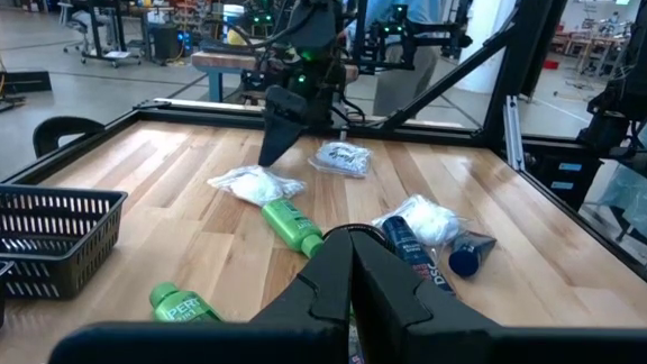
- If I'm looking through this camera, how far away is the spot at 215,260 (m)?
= 0.365
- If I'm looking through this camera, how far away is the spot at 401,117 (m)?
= 0.740
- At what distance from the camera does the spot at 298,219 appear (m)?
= 0.397
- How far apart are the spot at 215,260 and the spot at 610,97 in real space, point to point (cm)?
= 80.5
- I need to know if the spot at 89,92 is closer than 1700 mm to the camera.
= No
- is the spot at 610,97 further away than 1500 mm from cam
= No
